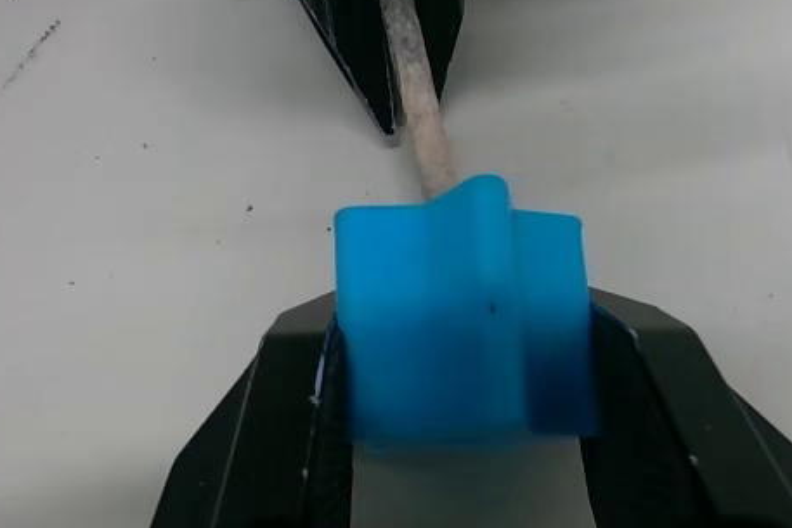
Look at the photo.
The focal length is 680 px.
Question: I'm about to grab the bright blue block @ (454, 343). How wide is it (millimetres)?
Answer: ~30 mm

Question: depth of the bright blue block @ (454, 343)
Use millimetres.
Answer: ~75 mm

